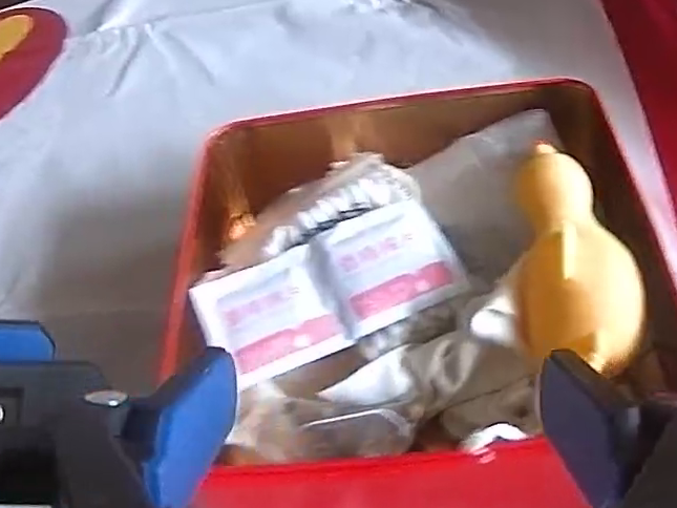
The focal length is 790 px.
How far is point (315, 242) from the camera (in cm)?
30.7
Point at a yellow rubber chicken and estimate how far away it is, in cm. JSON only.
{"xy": [579, 298], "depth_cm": 25.4}
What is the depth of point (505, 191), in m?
0.324
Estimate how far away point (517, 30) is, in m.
0.479
